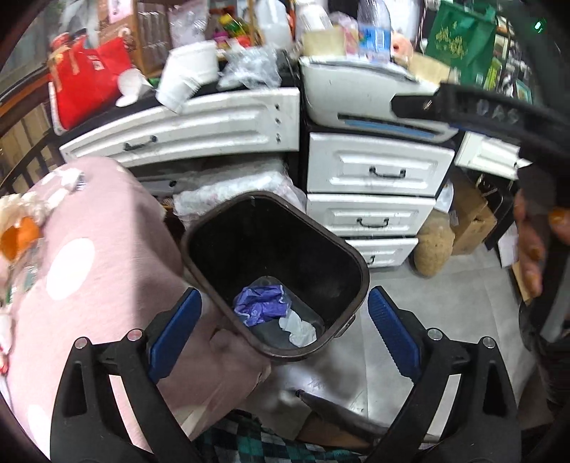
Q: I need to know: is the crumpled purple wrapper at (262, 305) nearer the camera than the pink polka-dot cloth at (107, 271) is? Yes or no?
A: No
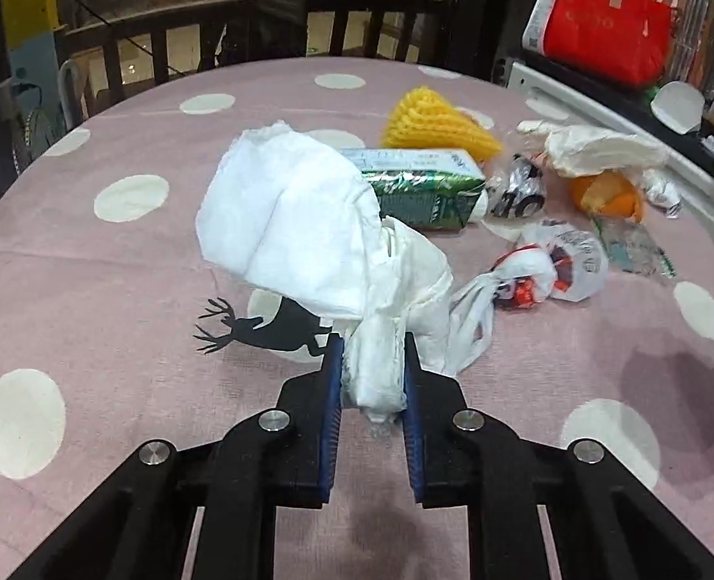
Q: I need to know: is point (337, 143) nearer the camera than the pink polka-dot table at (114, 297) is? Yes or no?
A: No
